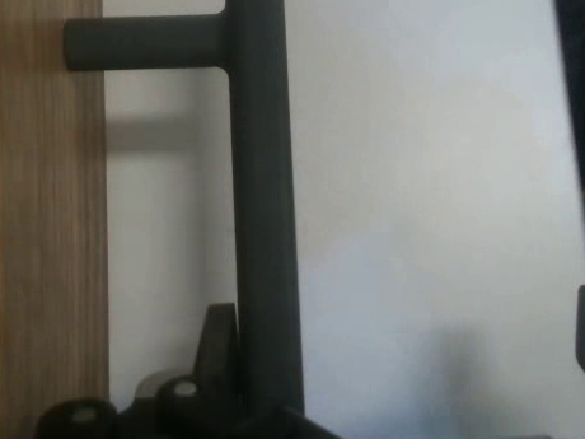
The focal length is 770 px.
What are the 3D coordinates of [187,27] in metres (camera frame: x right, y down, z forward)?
(-0.023, -0.043, 0.170)

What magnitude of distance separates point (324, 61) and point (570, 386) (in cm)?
13.4

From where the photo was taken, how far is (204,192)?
10.14 inches

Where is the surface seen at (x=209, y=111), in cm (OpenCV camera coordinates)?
(-2.8, -3.7, 26.0)

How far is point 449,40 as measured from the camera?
0.266 meters

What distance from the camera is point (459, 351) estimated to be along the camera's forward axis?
0.256 metres

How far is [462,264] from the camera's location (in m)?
0.258

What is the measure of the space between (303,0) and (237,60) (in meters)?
0.110

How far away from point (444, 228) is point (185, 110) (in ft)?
0.316

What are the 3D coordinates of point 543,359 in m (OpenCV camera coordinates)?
(0.081, 0.045, 0.256)

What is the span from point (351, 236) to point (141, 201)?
0.071 metres

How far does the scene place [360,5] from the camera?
0.266 metres

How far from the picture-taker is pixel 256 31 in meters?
0.165

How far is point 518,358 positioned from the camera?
256 millimetres

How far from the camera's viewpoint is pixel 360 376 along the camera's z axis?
0.254 meters

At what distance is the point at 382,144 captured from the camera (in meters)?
0.262

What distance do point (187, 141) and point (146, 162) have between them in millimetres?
15

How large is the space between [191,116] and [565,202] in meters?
0.129
